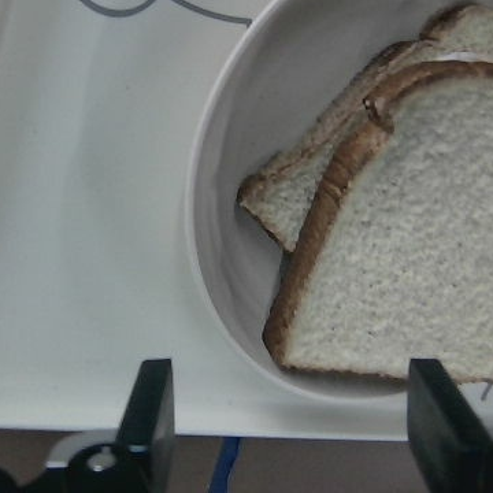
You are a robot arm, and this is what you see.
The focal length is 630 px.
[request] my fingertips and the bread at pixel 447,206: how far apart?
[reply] 109 mm.
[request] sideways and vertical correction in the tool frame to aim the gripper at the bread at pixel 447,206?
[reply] Right 64 mm, up 34 mm.
